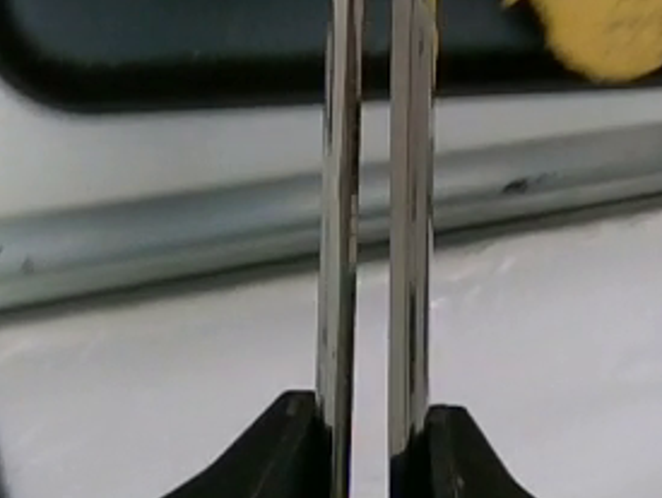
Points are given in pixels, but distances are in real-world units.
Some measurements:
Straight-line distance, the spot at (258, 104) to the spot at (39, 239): 10.0cm.
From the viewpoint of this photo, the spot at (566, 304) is 46.2cm away.
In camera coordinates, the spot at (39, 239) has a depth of 37.4cm.
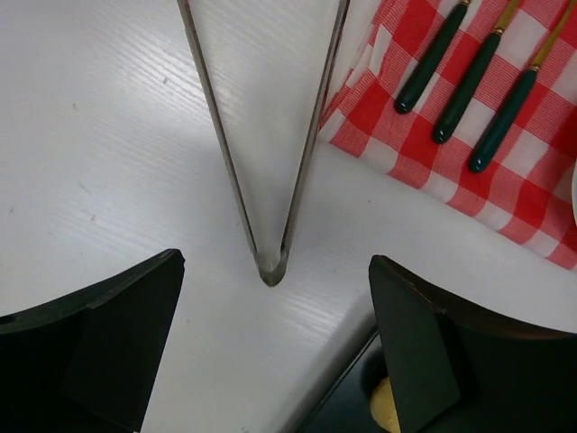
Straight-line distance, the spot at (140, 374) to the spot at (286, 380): 24.6cm.
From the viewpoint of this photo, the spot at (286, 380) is 33.0cm away.
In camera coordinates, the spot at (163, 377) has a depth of 31.6cm.
